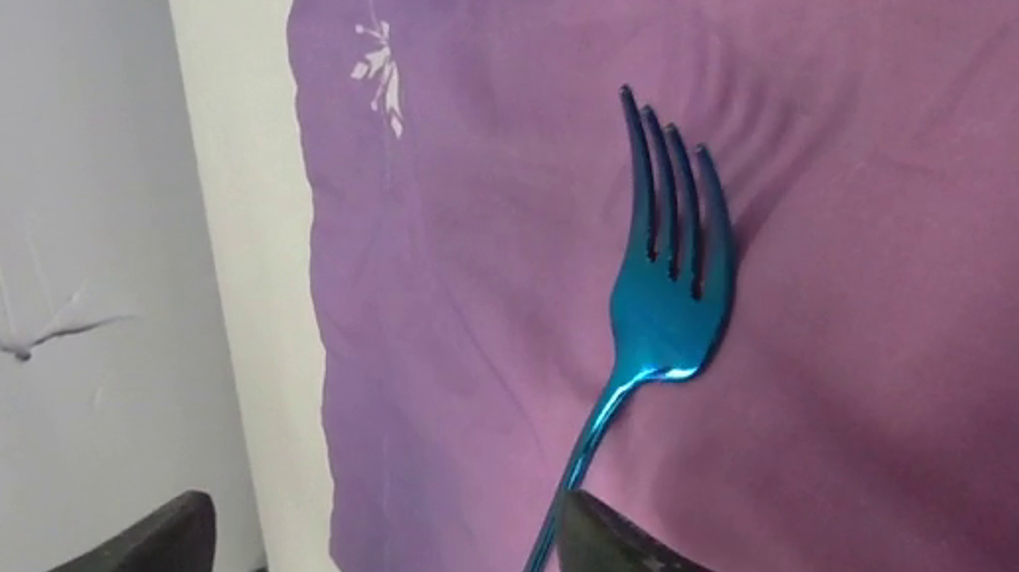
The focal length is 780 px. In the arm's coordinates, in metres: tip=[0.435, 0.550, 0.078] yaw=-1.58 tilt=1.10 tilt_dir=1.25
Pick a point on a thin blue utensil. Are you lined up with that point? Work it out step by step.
Thin blue utensil: at (674, 283)
Going straight down, the gripper lands at: (569, 433)
Offset right in the image ≈ 0.022 m
Offset up in the image ≈ 0.045 m
Image right, in the arm's axes = (cos(yaw), sin(yaw)) = (cos(-1.58), sin(-1.58)) = (-0.009, -1.000)
Image up, in the arm's axes = (-sin(yaw), cos(yaw)) = (1.000, -0.009)
Move = offset right · image right + offset up · image up = 0.022 · (-0.009, -1.000) + 0.045 · (1.000, -0.009) = (0.045, -0.022) m
Target = tip + move = (0.435, 0.550) + (0.045, -0.022) = (0.480, 0.528) m
Length of the move = √(0.045² + (-0.022)²) = 0.050 m
Lined up (within 0.02 m)? 0.050 ≥ 0.02, so no
